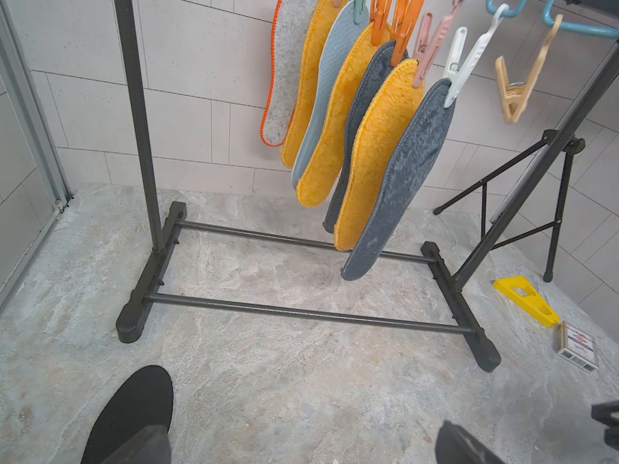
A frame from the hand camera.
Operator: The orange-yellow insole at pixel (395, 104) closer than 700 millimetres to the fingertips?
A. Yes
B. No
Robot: A. Yes
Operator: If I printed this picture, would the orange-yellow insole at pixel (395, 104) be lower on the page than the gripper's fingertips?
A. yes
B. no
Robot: B. no
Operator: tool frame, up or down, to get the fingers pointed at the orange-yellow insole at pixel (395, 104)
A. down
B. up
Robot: B. up
